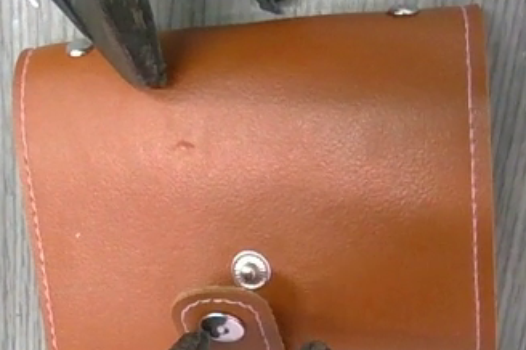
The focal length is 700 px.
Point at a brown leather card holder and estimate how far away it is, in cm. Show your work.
Pixel: (303, 156)
Opposite edges: (27, 221), (491, 184)
Apparent span = √((491 - 27)² + (221 - 184)²) = 465 px
Physical span ≈ 10.2 cm
Depth = focal length × physical span / apparent span = 700 × 10.2 / 465 = 15.4 cm
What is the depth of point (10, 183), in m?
0.18
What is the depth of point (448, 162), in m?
0.14
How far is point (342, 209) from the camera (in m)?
0.15
